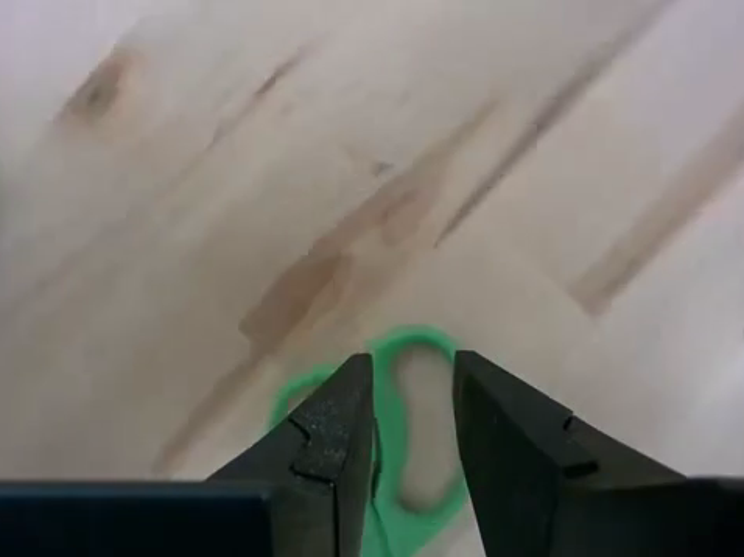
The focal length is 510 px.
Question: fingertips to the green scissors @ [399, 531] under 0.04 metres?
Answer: No.

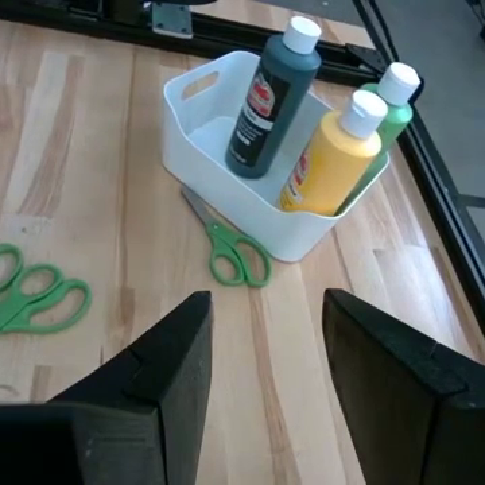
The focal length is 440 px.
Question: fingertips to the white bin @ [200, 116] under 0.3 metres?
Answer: No.

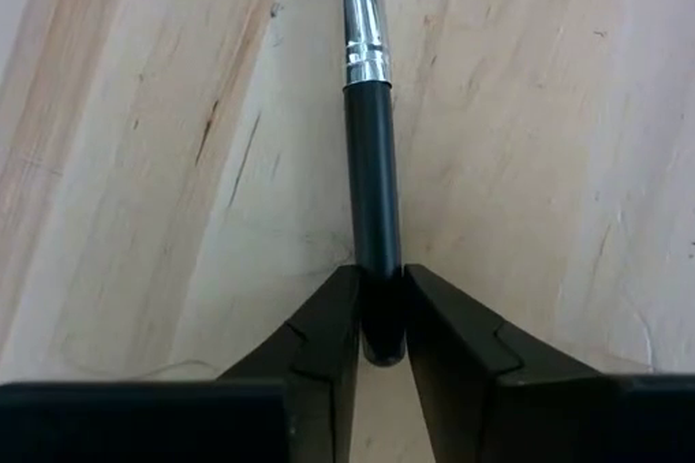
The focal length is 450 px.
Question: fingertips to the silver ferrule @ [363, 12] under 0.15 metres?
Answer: Yes.

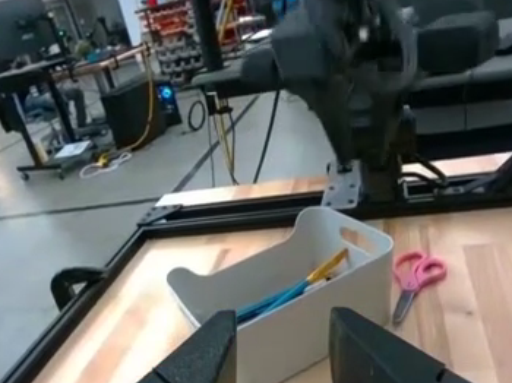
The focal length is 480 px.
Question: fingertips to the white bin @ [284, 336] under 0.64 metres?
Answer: Yes.

